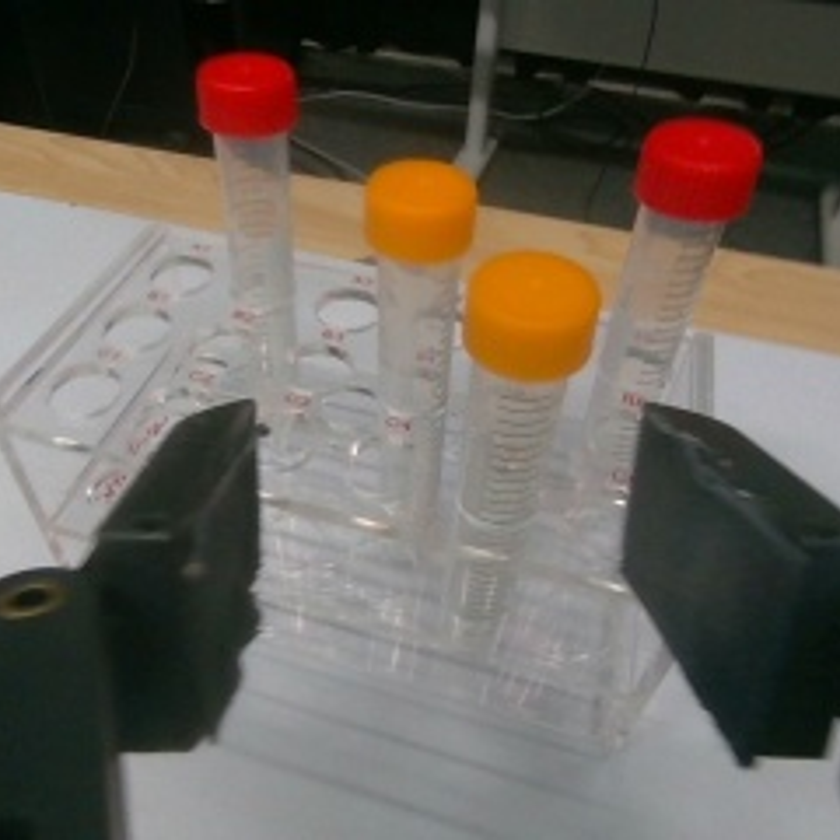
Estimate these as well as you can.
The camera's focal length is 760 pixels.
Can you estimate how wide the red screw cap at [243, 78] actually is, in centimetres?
The red screw cap at [243, 78]: about 2.1 centimetres.
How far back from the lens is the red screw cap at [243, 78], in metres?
About 0.160 metres.
